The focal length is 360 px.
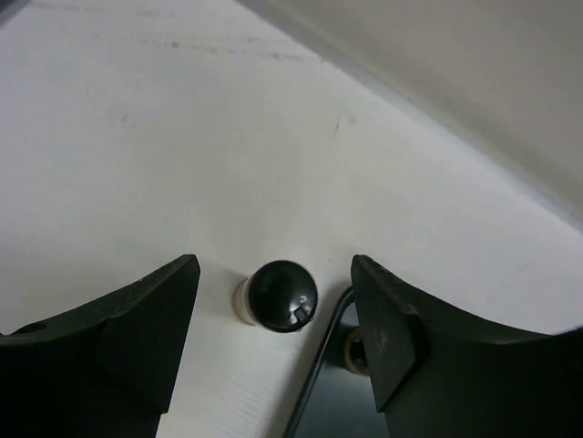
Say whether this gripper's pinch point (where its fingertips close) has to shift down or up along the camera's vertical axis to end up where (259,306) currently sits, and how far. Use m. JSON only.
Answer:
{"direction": "down", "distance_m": 0.029}

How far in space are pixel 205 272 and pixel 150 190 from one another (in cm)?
8.3

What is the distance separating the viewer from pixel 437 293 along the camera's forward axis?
0.348m

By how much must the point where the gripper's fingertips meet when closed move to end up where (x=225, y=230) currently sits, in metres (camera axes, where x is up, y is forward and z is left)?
(0.011, 0.158, 0.046)

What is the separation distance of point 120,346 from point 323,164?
289 mm

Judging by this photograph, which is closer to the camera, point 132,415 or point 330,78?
point 132,415

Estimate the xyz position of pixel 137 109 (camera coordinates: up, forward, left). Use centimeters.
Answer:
(10.1, 31.2, 13.0)

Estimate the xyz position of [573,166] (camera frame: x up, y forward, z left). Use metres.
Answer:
(0.062, 0.377, -0.310)

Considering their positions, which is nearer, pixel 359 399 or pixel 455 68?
pixel 359 399

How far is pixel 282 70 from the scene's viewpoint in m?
0.362

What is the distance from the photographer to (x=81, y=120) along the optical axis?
29.7cm

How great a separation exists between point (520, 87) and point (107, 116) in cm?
37.5

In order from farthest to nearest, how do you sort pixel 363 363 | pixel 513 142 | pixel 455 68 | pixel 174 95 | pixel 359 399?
pixel 513 142
pixel 455 68
pixel 174 95
pixel 359 399
pixel 363 363

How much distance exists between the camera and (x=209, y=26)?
352 millimetres

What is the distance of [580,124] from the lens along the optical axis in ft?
1.083

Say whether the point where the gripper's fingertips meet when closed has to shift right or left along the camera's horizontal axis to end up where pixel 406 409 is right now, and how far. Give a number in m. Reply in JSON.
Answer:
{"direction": "right", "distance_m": 0.034}

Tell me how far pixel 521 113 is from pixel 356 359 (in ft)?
0.954

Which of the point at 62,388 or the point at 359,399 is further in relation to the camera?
the point at 359,399

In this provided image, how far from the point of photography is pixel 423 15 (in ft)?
1.039

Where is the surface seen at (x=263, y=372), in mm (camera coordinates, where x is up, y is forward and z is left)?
(-121, 288, 17)

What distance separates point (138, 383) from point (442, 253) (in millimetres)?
334

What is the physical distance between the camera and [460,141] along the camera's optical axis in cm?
40.2

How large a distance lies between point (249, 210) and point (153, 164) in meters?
0.091

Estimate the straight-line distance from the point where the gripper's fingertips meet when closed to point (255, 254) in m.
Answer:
0.161

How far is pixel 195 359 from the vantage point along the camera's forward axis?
0.909 feet

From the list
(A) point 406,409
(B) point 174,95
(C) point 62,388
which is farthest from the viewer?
(B) point 174,95

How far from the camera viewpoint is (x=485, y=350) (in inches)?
1.98
